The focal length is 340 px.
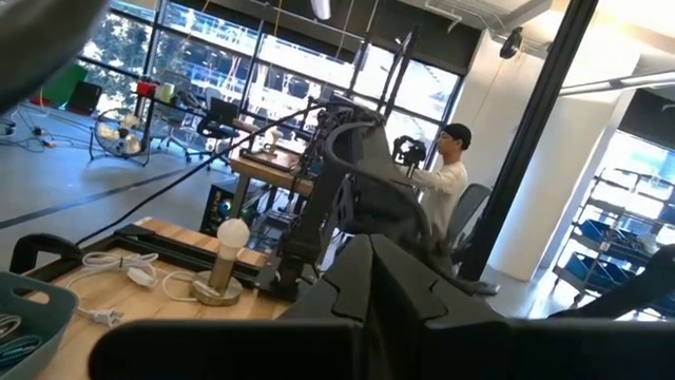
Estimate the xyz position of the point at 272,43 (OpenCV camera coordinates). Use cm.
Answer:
(-86.5, -192.6, 437.6)

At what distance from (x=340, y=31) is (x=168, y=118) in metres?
2.491

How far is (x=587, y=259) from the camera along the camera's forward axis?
12.925 ft

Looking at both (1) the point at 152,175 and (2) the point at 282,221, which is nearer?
(2) the point at 282,221

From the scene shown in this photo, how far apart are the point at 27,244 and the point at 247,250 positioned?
0.429 meters

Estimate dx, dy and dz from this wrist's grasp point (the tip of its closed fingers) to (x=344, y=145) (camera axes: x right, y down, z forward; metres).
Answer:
(-0.004, -0.080, 0.324)

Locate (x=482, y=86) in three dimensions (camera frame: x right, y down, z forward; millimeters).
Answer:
(1736, -1308, 4133)

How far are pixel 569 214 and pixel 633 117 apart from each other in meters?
1.320

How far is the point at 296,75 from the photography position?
14.528 feet

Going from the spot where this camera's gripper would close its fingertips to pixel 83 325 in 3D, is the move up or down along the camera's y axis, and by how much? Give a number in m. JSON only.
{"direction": "down", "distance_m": 0.175}

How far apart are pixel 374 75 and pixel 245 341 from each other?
4624mm

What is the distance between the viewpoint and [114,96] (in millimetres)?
4483

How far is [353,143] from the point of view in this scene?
42.6 centimetres

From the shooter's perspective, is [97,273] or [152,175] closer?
[97,273]

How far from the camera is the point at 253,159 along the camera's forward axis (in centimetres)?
213.8

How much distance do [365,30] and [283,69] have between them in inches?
45.68

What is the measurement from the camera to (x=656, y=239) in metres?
3.870

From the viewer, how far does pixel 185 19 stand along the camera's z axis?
436.1 cm

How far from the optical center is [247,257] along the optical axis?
0.847 metres

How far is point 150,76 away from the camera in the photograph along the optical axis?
14.613 ft

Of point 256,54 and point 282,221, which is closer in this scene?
point 282,221

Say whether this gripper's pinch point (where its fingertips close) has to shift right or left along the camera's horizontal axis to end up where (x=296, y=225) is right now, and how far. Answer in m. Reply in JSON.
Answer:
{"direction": "left", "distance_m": 0.097}

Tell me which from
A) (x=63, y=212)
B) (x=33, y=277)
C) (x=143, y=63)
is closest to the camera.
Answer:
(x=33, y=277)

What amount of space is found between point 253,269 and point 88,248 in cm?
32.4

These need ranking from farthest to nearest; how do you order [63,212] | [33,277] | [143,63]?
[143,63], [63,212], [33,277]

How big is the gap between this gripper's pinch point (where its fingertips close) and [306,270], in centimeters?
66.9

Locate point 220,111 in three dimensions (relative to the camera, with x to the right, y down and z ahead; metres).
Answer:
(-1.467, -1.014, 4.204)
